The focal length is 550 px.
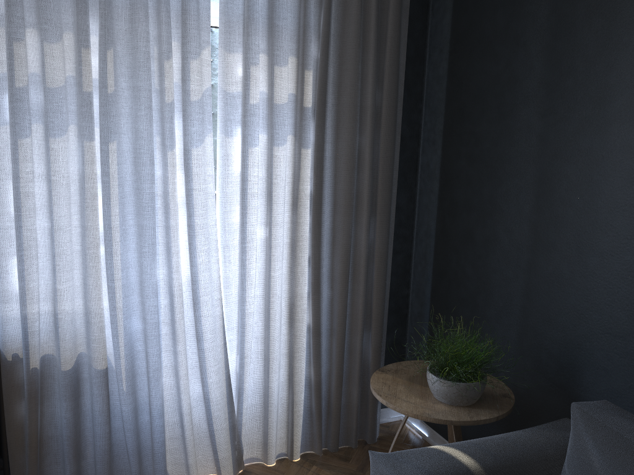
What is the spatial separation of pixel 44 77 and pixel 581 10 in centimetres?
204

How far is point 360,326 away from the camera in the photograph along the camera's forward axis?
2.82 meters

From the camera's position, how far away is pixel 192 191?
7.71 feet

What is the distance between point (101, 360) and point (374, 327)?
133 cm

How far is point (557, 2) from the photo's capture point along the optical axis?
85.1 inches

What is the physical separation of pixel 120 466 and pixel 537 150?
2.29 metres

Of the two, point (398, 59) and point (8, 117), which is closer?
point (8, 117)

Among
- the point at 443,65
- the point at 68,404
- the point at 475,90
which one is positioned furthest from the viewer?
the point at 443,65

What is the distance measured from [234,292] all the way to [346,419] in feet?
3.17

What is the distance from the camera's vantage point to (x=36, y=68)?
6.88ft

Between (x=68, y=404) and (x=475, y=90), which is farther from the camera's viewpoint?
(x=475, y=90)

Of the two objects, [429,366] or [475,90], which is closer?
[429,366]

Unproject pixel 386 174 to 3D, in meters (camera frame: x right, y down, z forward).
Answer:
(0.35, -0.36, 2.74)

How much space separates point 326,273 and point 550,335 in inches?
41.7

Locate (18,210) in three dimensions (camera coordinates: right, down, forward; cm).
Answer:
(-115, -14, 211)

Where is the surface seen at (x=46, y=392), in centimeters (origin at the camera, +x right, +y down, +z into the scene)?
(-114, 62, 232)

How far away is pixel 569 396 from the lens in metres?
2.17

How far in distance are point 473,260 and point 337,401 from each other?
100 centimetres

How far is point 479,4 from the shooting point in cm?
257

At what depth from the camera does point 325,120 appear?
2.56 metres

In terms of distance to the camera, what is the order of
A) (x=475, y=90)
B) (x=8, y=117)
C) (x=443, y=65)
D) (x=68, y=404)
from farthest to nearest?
1. (x=443, y=65)
2. (x=475, y=90)
3. (x=68, y=404)
4. (x=8, y=117)

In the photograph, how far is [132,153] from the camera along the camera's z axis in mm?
2278

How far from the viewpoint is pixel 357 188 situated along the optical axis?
2.72m
